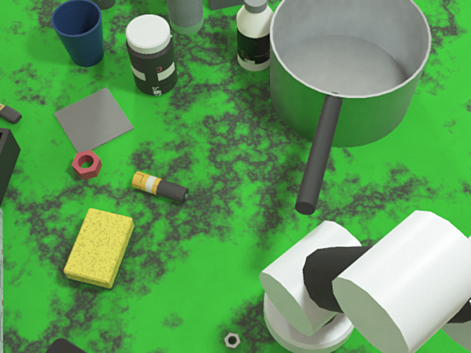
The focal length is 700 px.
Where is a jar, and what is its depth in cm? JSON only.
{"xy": [151, 54], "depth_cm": 89.8}
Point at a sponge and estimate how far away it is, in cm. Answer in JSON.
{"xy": [99, 249], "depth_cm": 83.1}
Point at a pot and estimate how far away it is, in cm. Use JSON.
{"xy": [346, 65], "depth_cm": 99.0}
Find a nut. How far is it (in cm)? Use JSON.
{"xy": [229, 337], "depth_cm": 79.7}
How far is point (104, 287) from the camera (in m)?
0.830
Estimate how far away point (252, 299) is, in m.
0.825
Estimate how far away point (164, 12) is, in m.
1.051
